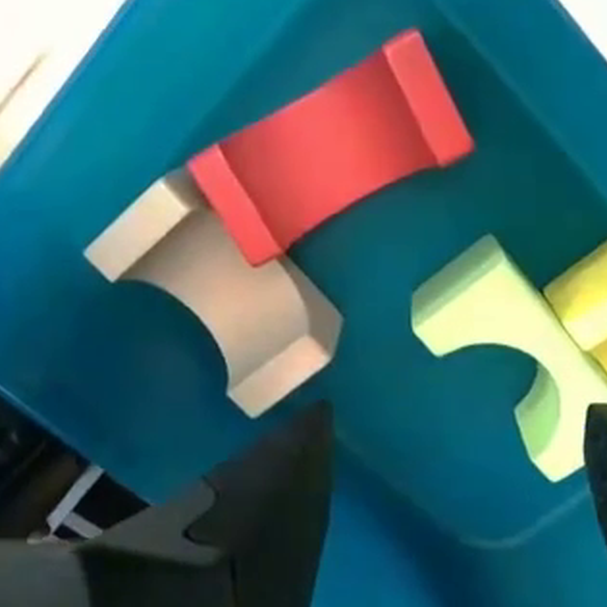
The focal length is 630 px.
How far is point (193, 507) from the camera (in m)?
0.07
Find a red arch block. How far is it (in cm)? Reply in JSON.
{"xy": [374, 130], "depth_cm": 14.6}
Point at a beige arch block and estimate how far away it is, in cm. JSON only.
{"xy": [164, 245], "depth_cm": 15.7}
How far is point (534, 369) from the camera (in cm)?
19.3
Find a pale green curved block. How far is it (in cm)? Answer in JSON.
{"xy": [478, 305], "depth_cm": 15.4}
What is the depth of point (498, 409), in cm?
19.8
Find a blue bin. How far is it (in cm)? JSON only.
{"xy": [469, 575], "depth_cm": 20.7}
